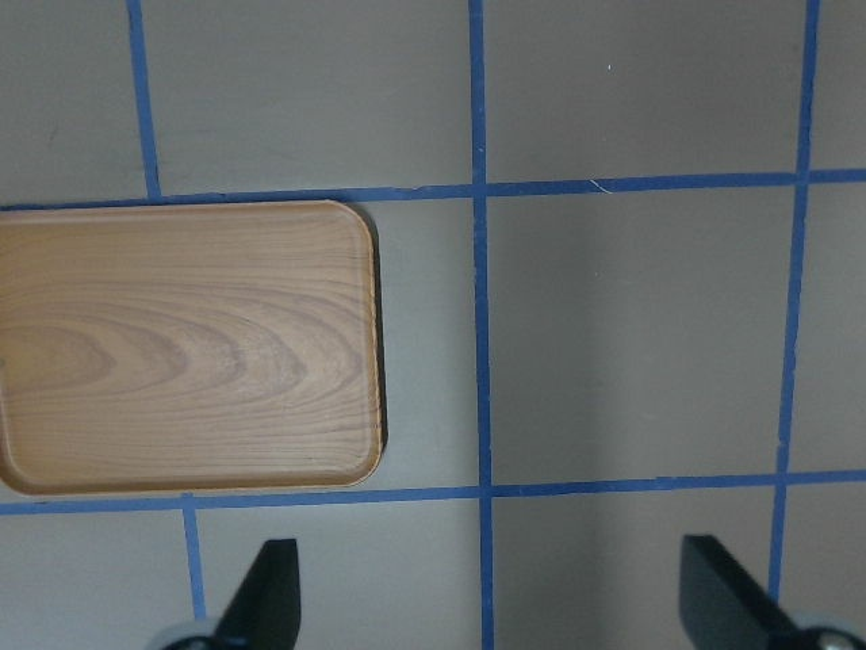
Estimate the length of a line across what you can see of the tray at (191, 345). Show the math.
True size ≈ 22.4 cm
Edges: (185, 206), (192, 488)
Apparent size = √((192 - 185)² + (488 - 206)²) = 282 px
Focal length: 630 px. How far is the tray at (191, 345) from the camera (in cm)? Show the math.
Distance from the camera = focal length × true size / apparent size = 630 × 22.4 / 282 = 50.0 cm
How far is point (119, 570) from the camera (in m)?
0.52
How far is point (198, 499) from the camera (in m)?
0.51
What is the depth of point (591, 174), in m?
0.47
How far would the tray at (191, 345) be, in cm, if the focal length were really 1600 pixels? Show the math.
Distance from the camera = focal length × true size / apparent size = 1600 × 22.4 / 282 = 127.1 cm
